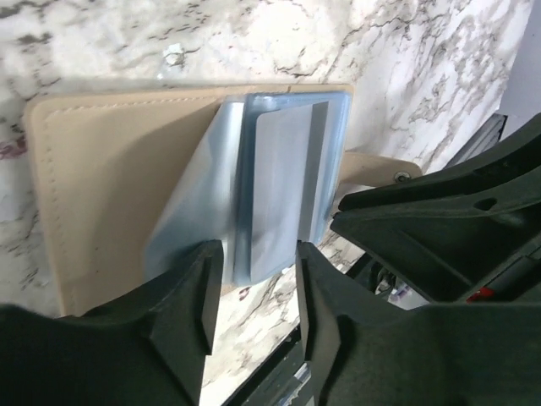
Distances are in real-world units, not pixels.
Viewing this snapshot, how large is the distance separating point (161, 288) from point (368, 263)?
27.9 centimetres

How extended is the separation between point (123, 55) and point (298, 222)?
11.6 cm

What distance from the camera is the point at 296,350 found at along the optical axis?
278 millimetres

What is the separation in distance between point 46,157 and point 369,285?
1.074 ft

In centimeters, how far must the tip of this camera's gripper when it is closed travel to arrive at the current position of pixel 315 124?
6.5

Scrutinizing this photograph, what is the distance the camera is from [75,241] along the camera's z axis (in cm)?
10.6

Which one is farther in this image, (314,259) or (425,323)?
(314,259)

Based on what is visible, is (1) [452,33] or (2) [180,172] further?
(1) [452,33]

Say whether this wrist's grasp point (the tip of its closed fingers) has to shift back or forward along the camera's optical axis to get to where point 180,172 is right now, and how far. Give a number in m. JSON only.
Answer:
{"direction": "back", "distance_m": 0.024}

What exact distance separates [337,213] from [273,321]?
92 millimetres

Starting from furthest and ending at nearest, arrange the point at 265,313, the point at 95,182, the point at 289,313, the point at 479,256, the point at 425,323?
the point at 289,313
the point at 265,313
the point at 479,256
the point at 95,182
the point at 425,323

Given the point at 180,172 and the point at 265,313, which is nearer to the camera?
the point at 180,172

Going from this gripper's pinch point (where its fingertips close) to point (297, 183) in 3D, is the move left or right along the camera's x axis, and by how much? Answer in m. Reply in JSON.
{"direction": "right", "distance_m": 0.019}

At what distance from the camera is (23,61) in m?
0.080

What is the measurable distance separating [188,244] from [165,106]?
0.053 meters

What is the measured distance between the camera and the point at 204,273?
10.9 centimetres

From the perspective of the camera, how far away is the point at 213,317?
4.80 inches

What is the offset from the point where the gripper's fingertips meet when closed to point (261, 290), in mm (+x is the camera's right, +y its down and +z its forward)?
(-1, 32, 55)

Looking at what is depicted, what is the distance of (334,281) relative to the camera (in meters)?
0.096

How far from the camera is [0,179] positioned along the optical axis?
86 millimetres

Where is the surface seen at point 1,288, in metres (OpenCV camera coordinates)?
(-0.080, 0.024, 0.096)

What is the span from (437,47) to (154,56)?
0.238 metres

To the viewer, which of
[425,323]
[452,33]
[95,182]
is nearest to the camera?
[425,323]

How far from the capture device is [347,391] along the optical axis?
0.059 m

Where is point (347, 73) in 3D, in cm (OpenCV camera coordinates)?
(4.0, -7.3, 18.0)

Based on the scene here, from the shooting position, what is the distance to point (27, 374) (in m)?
0.036

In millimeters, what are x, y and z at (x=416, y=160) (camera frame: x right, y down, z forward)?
(139, -46, 322)
